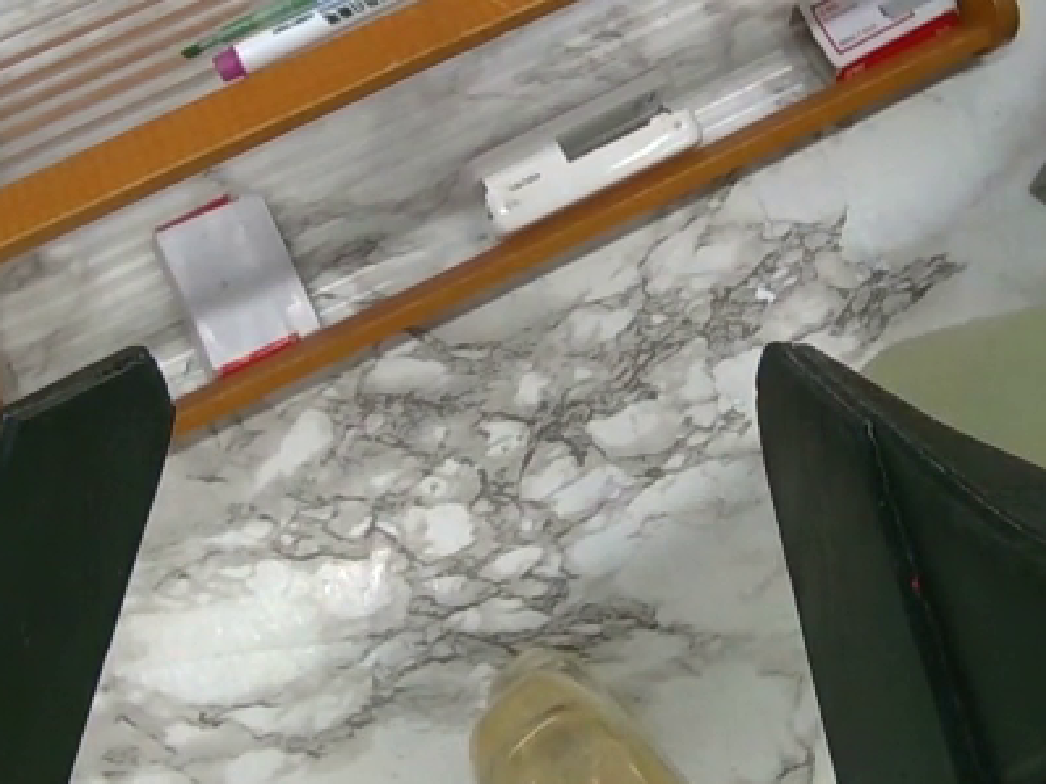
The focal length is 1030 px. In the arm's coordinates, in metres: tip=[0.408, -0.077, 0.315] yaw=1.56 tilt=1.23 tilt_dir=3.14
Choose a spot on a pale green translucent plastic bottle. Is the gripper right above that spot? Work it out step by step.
Pale green translucent plastic bottle: pixel (572, 782)
Going straight down, the gripper lands at: (495, 532)
Error right in the picture ~ 0.023 m
Error up in the picture ~ -0.074 m
Picture right, in the arm's axes = (cos(yaw), sin(yaw)) = (cos(1.56), sin(1.56)) = (0.011, 1.000)
Picture up, in the arm's axes = (-sin(yaw), cos(yaw)) = (-1.000, 0.011)
Move = error right * picture right + error up * picture up = 0.023 * (0.011, 1.000) + (-0.074) * (-1.000, 0.011) = (0.074, 0.022) m
Goal = tip + move = (0.408, -0.077) + (0.074, 0.022) = (0.482, -0.055) m
Distance to move = sqrt(0.074**2 + 0.022**2) = 0.077 m
Lined up (within 0.02 m)? 0.077 >= 0.02, so no
